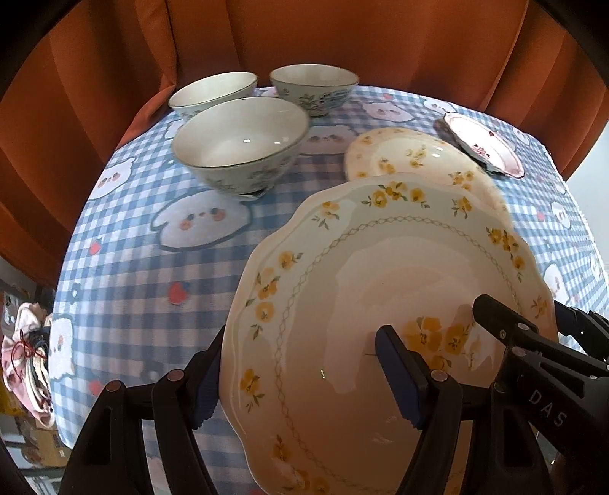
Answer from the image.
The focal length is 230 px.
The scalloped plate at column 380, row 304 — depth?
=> 4.9 inches
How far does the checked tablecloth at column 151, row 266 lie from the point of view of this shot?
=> 7.5 inches
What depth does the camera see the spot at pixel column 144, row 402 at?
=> 2.2 inches
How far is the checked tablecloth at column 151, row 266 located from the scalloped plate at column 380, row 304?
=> 8.0 inches
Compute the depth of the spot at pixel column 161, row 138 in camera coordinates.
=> 11.4 inches
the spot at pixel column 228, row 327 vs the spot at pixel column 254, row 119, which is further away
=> the spot at pixel column 254, row 119
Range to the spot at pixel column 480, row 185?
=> 8.6 inches
